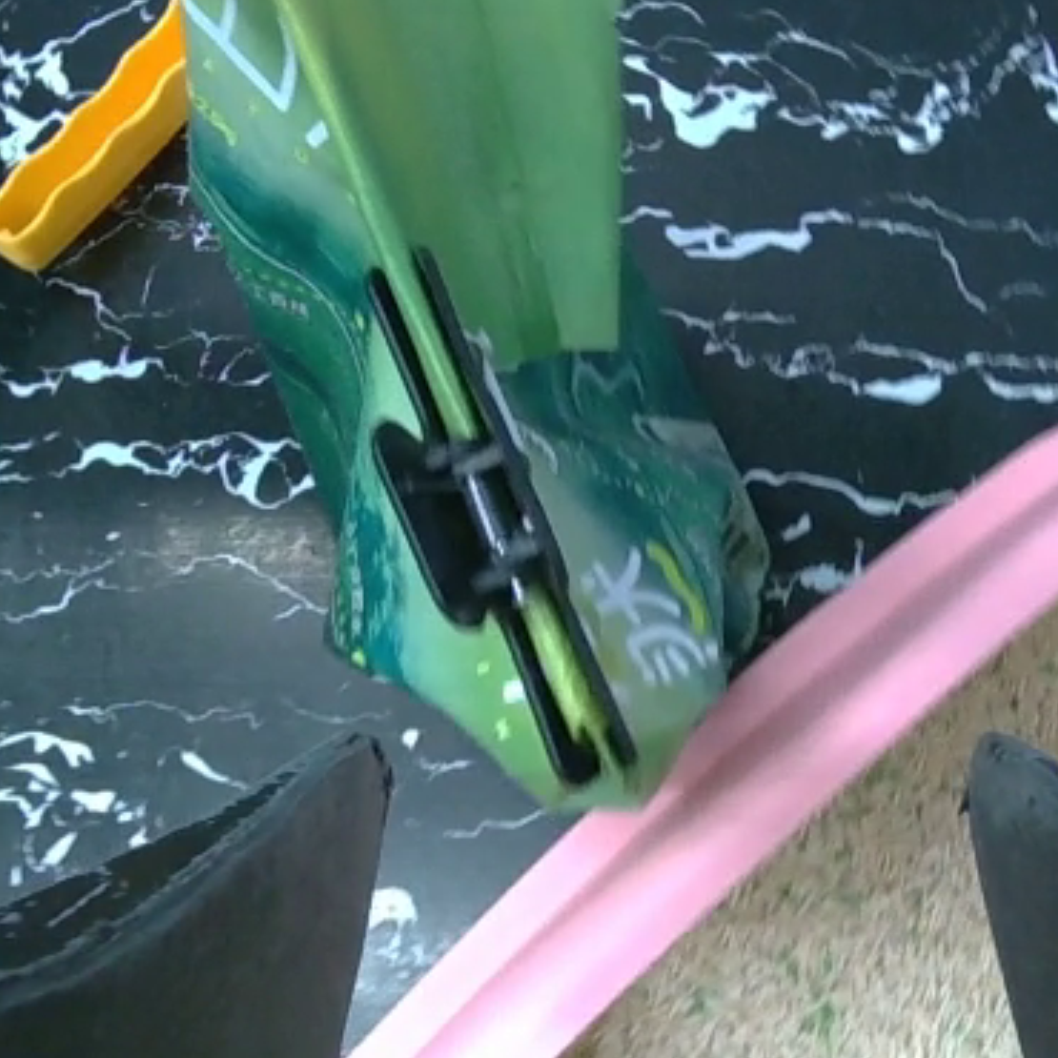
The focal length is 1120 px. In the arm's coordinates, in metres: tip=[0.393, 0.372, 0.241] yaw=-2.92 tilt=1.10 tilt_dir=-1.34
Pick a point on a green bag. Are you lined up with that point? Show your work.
Green bag: at (401, 84)
Spot straight below the gripper: (693, 814)
Gap right in the picture: about -0.055 m
Gap up in the picture: about 0.137 m
Picture right, in the arm's axes = (cos(yaw), sin(yaw)) = (cos(-2.92), sin(-2.92)) = (-0.976, -0.220)
Picture up, in the arm's axes = (-sin(yaw), cos(yaw)) = (0.220, -0.976)
Move = gap right * picture right + gap up * picture up = -0.055 * (-0.976, -0.220) + 0.137 * (0.220, -0.976) = (0.084, -0.122) m
New position = tip + move = (0.393, 0.372) + (0.084, -0.122) = (0.477, 0.250) m
Length of the move = sqrt(0.084^2 + (-0.122)^2) = 0.148 m
Lined up (within 0.02 m)? 0.148 >= 0.02, so no
